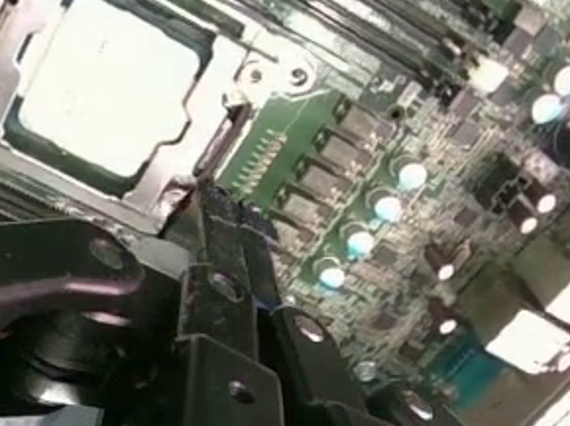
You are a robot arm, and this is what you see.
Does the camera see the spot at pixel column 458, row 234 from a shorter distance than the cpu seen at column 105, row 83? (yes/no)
no
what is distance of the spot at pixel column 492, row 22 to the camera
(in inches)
8.7 in
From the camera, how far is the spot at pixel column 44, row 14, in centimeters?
20.4 cm
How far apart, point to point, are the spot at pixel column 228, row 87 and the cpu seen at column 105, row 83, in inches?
1.4 in
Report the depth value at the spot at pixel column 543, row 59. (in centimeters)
23.9 cm
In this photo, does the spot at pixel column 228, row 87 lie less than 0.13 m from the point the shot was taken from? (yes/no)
no
